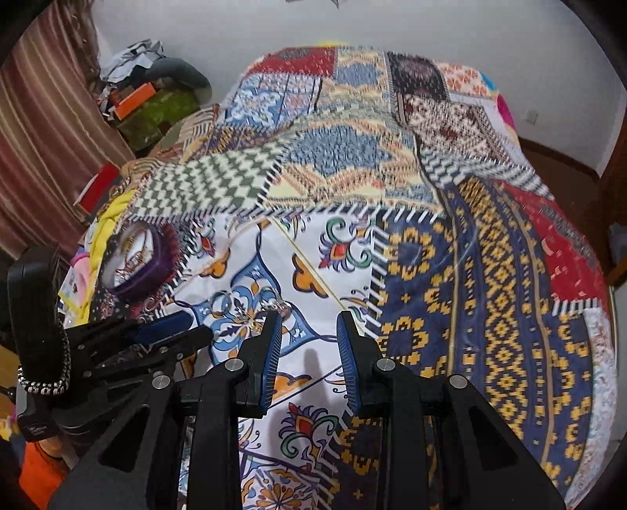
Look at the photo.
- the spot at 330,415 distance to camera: 14.0 cm
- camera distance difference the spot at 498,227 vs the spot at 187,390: 7.6 cm
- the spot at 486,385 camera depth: 8.9 cm
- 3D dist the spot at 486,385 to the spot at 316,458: 11.0 cm
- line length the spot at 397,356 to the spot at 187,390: 13.0 cm
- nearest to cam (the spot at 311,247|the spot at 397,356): the spot at 397,356
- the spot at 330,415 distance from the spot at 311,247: 12.9 cm
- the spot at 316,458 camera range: 11.6 cm
